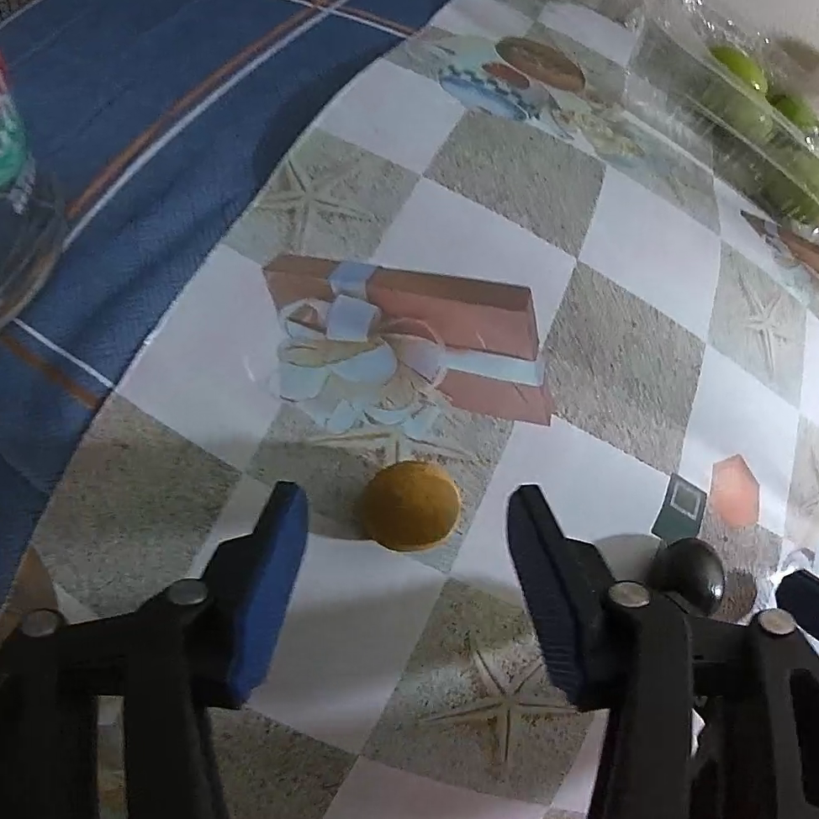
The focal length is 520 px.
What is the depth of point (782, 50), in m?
0.249
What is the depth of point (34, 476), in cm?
12.6
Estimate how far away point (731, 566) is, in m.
0.154
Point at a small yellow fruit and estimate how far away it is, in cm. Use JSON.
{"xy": [409, 504], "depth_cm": 12.5}
